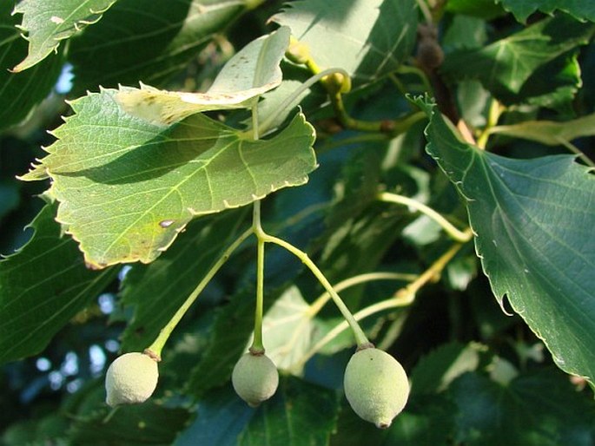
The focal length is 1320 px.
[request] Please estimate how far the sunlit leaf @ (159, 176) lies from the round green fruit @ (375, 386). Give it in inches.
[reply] My estimate is 1.6 inches.
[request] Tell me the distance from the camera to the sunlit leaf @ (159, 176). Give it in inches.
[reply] Close to 6.8 inches.
